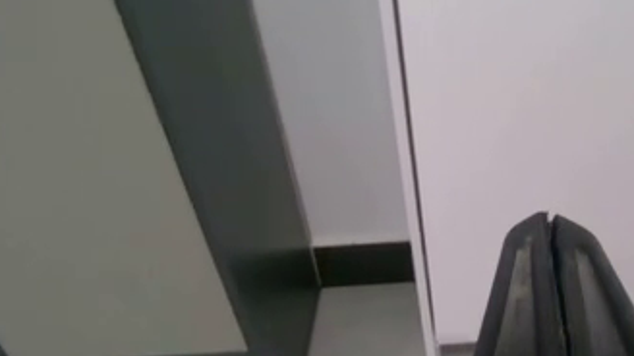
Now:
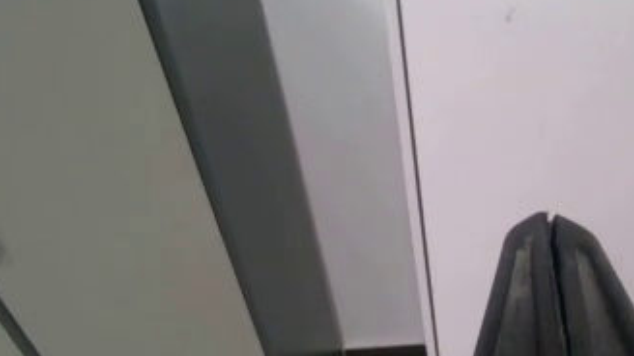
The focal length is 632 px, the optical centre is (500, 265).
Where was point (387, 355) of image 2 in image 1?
[366, 257]
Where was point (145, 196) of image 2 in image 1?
out of view
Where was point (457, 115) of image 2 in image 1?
out of view
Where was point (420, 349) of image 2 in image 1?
[404, 248]
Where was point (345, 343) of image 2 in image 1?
[313, 240]
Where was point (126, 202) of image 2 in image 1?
out of view
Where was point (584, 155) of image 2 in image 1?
out of view
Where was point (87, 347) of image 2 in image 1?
out of view
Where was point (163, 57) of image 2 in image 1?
out of view
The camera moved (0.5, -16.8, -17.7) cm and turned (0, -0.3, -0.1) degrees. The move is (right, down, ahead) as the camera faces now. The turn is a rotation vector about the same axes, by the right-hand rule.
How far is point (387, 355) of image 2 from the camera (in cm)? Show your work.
Same point in image 1: (366, 257)
Lens distortion: small
Corrected for the turn = (366, 257) rotated by (0, 0.3, 0.1) degrees = (369, 257)
Parallax in y = 257 - 355 = -98 px
Pixels from centre = 257 - 265 = -8 px
Depth = (focal length × move down - pixels from centre × move ahead) / parallax = (632 × (-16.8) - (-8) × (-17.7)) / (-98) = (-10617.6 - 141.6) / (-98) = -10759.2 / (-98) = 109.8 cm
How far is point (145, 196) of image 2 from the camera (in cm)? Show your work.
Same point in image 1: out of view, so can't triangulate
Depth by eye ≈ 55.8 cm
